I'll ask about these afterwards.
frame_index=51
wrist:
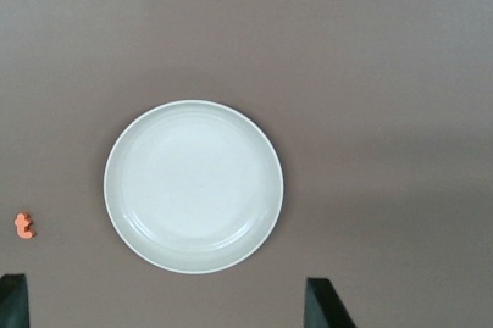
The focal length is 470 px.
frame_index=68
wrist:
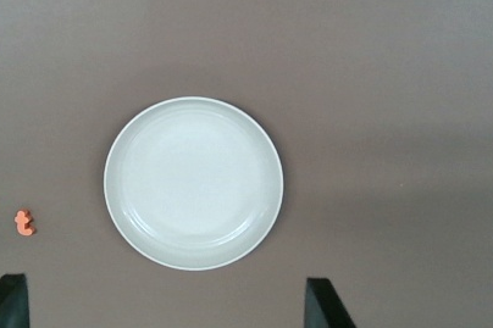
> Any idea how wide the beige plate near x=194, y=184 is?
199 mm
